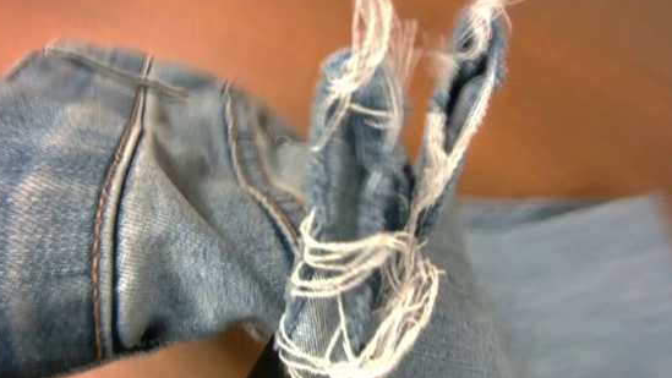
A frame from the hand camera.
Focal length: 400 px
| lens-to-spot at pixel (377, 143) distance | 89 mm. |
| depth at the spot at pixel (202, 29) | 379 mm. |
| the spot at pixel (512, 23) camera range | 432 mm. |
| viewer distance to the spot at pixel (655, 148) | 393 mm. |
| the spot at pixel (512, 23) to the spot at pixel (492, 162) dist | 172 mm. |
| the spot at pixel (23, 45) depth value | 348 mm. |
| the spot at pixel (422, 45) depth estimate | 403 mm. |
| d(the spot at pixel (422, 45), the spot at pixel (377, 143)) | 350 mm. |
